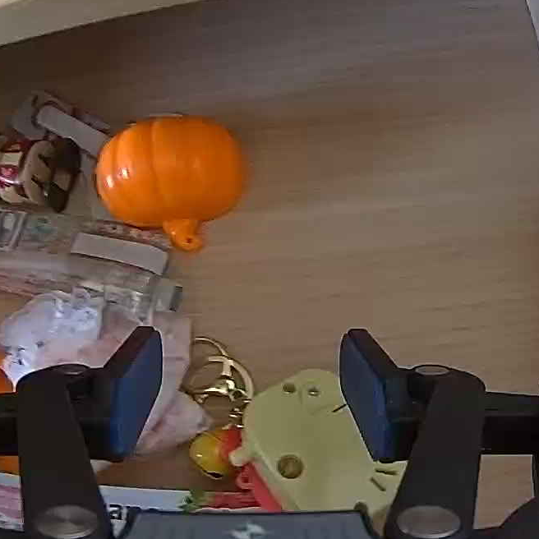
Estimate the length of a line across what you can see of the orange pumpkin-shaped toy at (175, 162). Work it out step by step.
True size ≈ 4.7 cm
Endpoints: (146, 226), (197, 116)
Apparent size = sqrt((197 - 146)^2 + (226 - 116)^2) = 121 px
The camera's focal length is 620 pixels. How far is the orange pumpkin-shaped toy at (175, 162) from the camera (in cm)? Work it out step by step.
Distance from the camera = focal length * true size / apparent size = 620 * 4.7 / 121 = 24.1 cm
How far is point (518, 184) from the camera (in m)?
0.22
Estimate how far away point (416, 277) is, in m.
0.22
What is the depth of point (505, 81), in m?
0.24
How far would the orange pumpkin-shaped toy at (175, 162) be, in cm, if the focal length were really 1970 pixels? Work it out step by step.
Distance from the camera = focal length * true size / apparent size = 1970 * 4.7 / 121 = 76.5 cm
